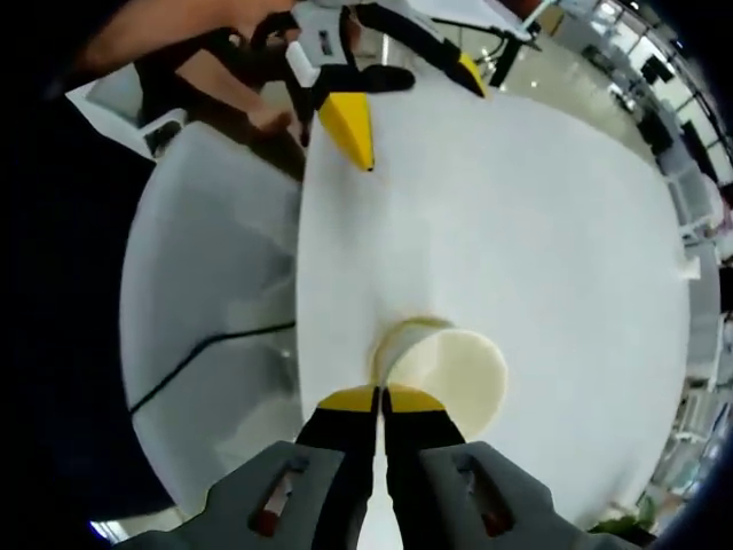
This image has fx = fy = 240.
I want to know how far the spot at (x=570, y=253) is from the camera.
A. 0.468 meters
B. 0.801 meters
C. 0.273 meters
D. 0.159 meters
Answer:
C
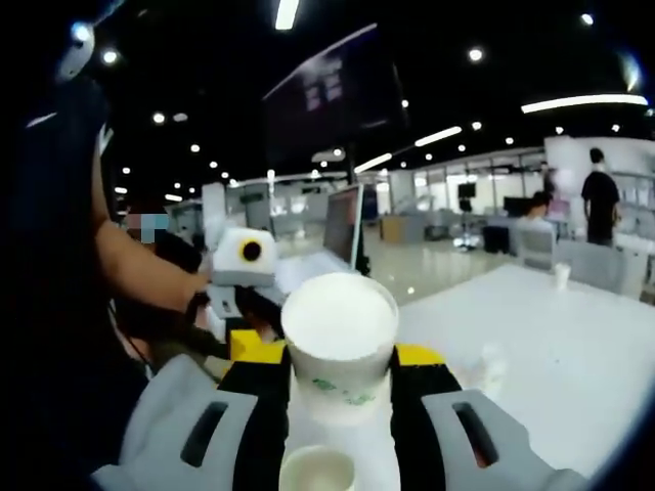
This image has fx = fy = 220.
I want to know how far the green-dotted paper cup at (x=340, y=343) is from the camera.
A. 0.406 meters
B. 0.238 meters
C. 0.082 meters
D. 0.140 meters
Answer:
C
